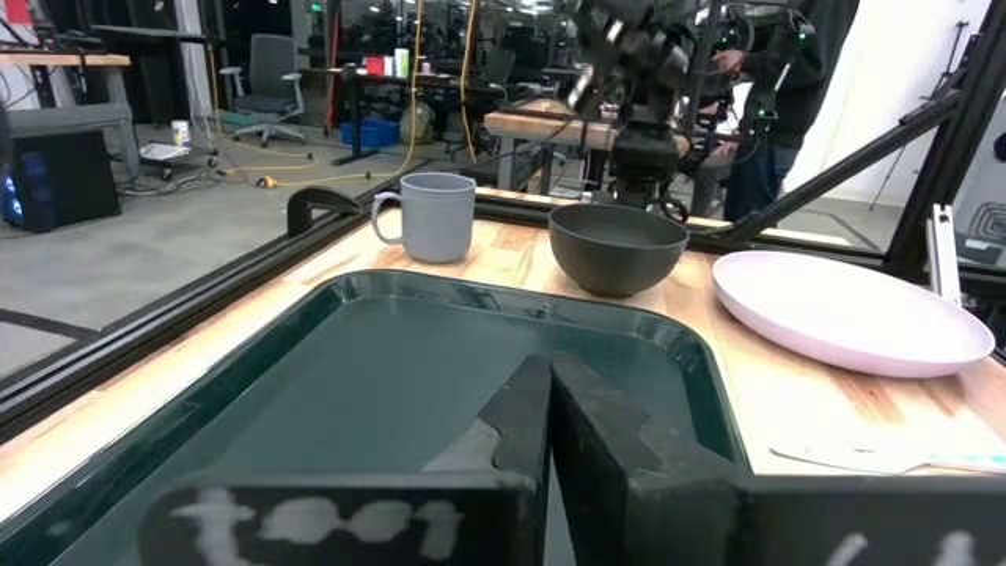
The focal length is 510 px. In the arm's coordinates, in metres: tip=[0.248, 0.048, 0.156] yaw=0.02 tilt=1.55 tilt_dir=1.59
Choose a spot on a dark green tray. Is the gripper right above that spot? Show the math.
Dark green tray: at (351, 390)
Where the gripper would land: below the image
Error right in the image ≈ -0.112 m
Error up in the image ≈ 0.224 m
Image right, in the arm's axes = (cos(yaw), sin(yaw)) = (cos(0.02), sin(0.02)) = (1.000, 0.020)
Image up, in the arm's axes = (-sin(yaw), cos(yaw)) = (-0.020, 1.000)
Move = error right × image right + error up × image up = -0.112 × (1.000, 0.020) + 0.224 × (-0.020, 1.000) = (-0.116, 0.222) m
Target = tip + move = (0.248, 0.048) + (-0.116, 0.222) = (0.132, 0.270) m
Distance to move = √((-0.116)² + 0.222²) = 0.250 m
Lined up (within 0.02 m)? 0.250 ≥ 0.02, so no
